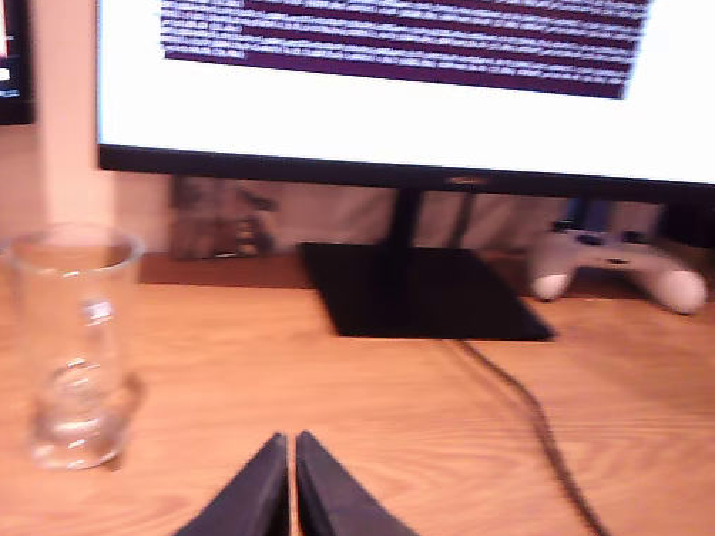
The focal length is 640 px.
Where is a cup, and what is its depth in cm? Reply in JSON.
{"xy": [67, 317], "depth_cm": 28.8}
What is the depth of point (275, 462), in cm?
11.5
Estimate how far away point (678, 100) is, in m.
0.481
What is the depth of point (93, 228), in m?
0.327
